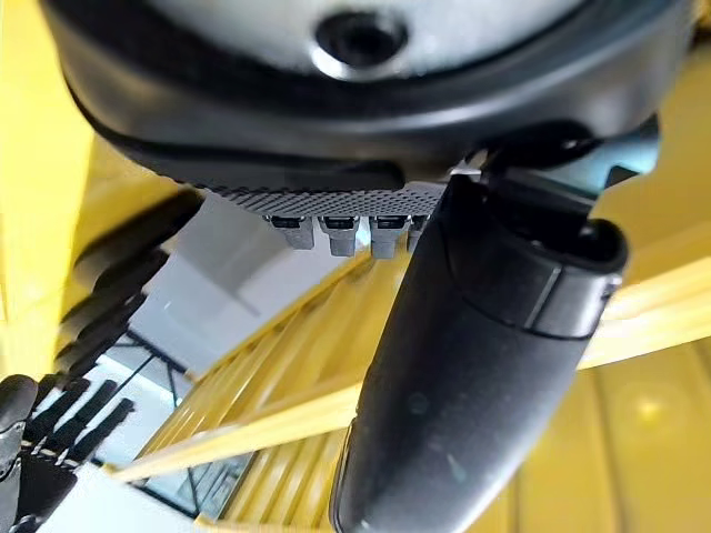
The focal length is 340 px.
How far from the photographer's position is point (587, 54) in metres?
0.037

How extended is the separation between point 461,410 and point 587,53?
0.059m

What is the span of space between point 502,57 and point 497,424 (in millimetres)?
62

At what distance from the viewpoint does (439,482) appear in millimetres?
77

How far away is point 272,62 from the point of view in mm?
45

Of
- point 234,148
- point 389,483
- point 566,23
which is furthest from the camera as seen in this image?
point 389,483

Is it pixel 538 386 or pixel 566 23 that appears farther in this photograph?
pixel 538 386

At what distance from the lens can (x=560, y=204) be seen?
0.054 m

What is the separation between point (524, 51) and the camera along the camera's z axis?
39 millimetres

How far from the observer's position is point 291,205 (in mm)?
97

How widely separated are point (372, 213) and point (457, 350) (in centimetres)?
4.8

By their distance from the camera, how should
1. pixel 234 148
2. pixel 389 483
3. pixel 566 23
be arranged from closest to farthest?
pixel 566 23, pixel 234 148, pixel 389 483

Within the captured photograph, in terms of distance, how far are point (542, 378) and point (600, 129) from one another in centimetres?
4.2

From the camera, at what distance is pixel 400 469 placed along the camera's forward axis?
7.9 centimetres

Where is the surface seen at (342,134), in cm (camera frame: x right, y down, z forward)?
(-0.4, -2.2, 5.0)

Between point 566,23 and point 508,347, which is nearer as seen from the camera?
point 566,23

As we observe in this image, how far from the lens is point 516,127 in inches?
1.86

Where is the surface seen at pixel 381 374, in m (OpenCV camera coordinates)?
(0.002, 0.022, 0.080)

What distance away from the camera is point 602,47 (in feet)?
0.117

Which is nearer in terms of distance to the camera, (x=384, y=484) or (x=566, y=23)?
(x=566, y=23)

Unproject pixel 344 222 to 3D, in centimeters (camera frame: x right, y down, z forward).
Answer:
(-1.0, -2.3, 12.7)
